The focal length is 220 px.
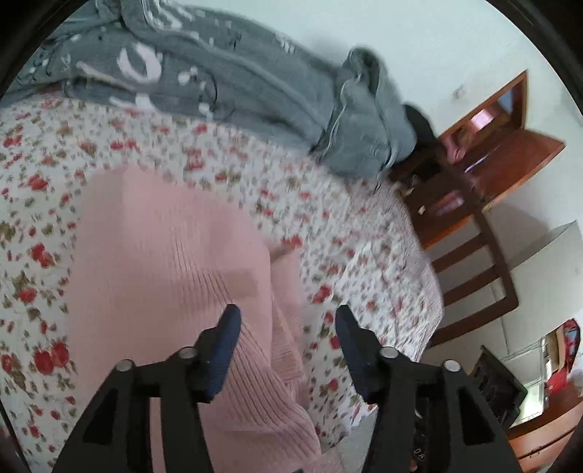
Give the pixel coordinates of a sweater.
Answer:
(164, 273)

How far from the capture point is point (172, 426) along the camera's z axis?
0.042 metres

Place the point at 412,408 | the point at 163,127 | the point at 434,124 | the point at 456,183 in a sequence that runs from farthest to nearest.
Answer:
the point at 434,124
the point at 456,183
the point at 163,127
the point at 412,408

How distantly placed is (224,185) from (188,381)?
0.298 m

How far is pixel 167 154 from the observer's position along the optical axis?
0.279m

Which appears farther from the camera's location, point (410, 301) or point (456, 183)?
point (456, 183)

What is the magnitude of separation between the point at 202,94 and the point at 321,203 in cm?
33.0

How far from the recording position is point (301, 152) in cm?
52.8

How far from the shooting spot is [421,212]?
672 mm

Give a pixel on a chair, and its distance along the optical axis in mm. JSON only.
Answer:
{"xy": [471, 285], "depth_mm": 520}

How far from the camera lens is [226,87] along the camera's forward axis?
1.071 ft

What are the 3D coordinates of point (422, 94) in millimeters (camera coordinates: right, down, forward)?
(672, -790, 752)

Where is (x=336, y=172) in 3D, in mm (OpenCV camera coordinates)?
(137, -225, 586)

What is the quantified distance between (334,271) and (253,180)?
0.199 metres

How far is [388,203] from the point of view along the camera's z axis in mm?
712

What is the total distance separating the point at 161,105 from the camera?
29.2 centimetres

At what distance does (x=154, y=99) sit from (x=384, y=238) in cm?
62.9

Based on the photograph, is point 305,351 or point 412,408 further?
point 305,351

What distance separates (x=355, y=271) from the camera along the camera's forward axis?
399 mm
